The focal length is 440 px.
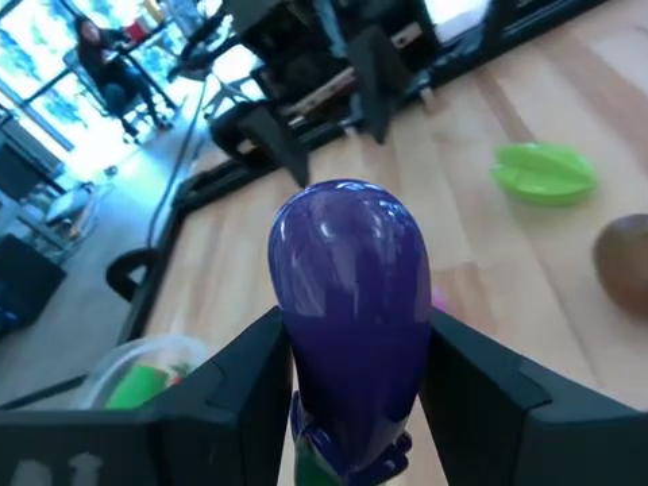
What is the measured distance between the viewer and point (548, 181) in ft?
1.10

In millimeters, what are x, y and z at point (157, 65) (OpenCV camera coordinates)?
(-1627, -1730, 4205)

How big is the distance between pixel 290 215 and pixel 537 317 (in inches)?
10.45

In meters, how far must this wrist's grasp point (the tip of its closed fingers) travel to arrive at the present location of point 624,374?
0.22

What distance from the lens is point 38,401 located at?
234.1 centimetres

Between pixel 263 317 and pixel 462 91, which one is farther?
pixel 462 91

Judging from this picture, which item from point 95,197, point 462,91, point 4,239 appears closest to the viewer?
point 462,91

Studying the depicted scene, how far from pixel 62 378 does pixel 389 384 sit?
2790mm

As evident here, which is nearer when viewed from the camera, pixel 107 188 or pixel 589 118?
pixel 589 118

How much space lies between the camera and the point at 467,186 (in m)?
0.42

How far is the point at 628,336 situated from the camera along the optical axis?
0.26m

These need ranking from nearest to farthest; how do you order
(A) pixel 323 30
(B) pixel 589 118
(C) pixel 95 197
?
1. (A) pixel 323 30
2. (B) pixel 589 118
3. (C) pixel 95 197

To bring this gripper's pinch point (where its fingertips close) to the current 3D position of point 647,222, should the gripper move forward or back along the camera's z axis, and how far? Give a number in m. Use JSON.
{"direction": "forward", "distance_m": 0.148}

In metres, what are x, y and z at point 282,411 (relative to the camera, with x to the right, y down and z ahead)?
(-0.008, 0.034, 0.087)

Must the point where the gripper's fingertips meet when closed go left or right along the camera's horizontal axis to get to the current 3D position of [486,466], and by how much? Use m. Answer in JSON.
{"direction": "right", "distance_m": 0.019}

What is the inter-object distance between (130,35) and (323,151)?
13.875 ft

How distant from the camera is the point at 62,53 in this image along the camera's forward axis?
427.0 centimetres

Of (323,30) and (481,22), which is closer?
(323,30)

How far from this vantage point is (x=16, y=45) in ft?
13.64

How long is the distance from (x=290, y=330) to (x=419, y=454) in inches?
9.18

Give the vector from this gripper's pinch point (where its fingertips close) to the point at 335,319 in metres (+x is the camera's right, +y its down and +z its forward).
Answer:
(-0.004, -0.006, -0.028)

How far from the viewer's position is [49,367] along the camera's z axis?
2.50 metres

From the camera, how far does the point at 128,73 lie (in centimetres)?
416.7

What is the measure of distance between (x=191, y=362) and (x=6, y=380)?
3095 millimetres

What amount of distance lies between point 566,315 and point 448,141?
0.815 feet

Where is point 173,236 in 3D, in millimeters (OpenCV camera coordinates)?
(-234, -9, 672)

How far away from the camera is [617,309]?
0.907 ft
